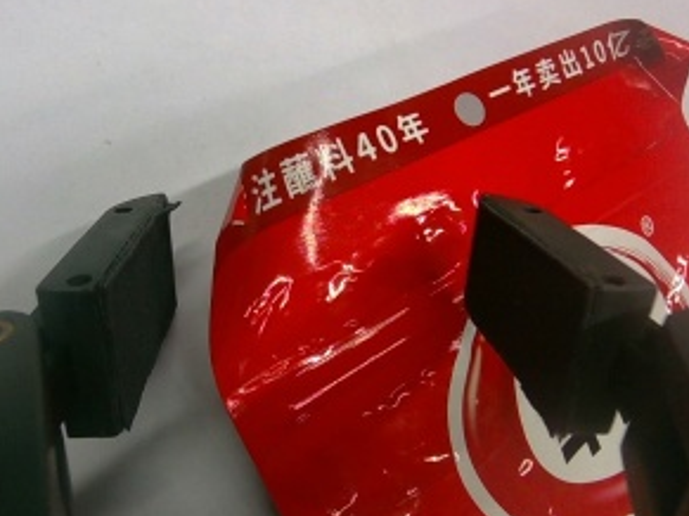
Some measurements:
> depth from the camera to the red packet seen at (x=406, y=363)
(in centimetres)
Approx. 10 cm.
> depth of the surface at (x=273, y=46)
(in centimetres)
Approx. 13 cm.
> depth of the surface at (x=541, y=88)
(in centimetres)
Approx. 13 cm.
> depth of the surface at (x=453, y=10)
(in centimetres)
Approx. 16 cm.
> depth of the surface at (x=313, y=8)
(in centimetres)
Approx. 14 cm.
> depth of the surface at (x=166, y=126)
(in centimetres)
Approx. 11 cm.
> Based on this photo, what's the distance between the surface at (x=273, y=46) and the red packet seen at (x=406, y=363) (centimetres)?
Approx. 9 cm.
